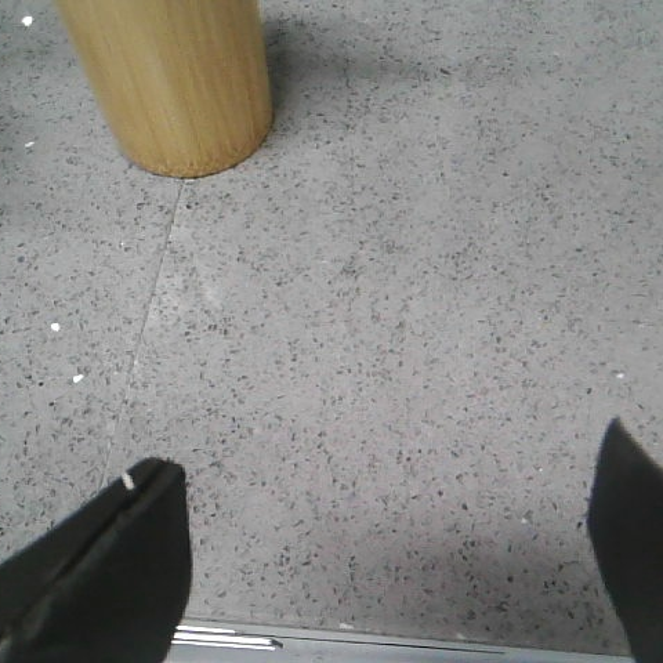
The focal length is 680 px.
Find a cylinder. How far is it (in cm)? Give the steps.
Location: (176, 68)
Endpoints: (93, 88), (268, 88)
Size in the image = 268 - 93 = 175 px
Actual size ≈ 7.6 cm
Distance = focal length × actual size / size in the image = 680 × 7.6 / 175 = 29.5 cm
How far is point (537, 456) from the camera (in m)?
0.26
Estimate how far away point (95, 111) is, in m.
0.35
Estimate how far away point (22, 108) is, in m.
0.35
